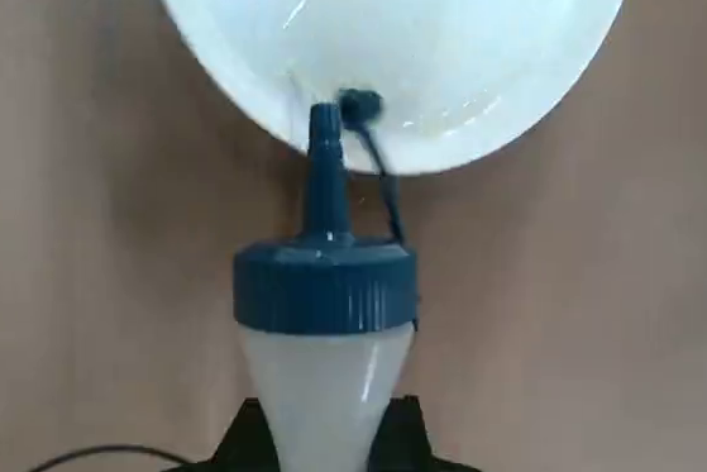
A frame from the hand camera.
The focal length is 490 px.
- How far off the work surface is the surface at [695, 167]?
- Approx. 0 mm.
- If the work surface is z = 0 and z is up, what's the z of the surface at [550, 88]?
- Approx. 19 mm.
